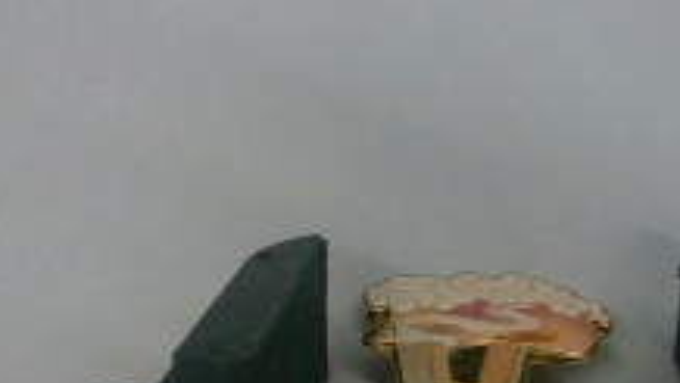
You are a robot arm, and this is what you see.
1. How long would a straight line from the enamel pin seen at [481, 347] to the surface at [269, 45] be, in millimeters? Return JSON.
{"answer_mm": 77}
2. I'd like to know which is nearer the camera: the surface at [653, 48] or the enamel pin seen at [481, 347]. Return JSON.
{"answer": "enamel pin seen at [481, 347]"}
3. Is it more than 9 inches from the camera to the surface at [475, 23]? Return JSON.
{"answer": false}
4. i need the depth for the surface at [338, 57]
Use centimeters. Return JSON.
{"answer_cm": 13.7}
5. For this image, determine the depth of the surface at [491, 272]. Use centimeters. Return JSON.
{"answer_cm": 11.1}
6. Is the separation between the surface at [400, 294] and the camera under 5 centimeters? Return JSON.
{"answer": false}
